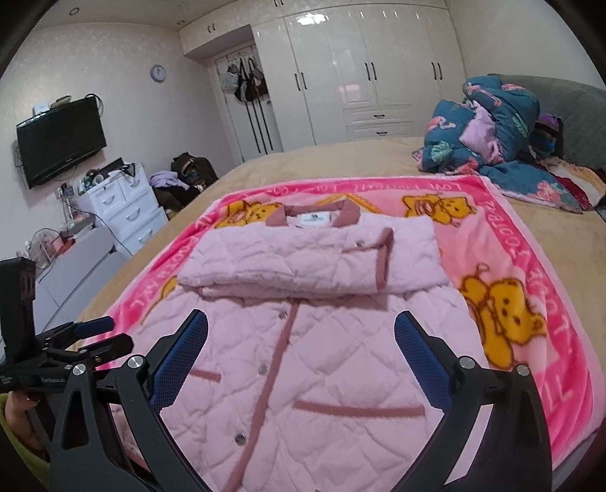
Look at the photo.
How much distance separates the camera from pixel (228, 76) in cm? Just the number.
257.0
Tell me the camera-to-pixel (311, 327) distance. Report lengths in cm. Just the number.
31.2
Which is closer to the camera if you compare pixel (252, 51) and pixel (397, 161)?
pixel (397, 161)
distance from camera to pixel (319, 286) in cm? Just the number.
33.8
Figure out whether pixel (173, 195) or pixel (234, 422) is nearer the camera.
pixel (234, 422)
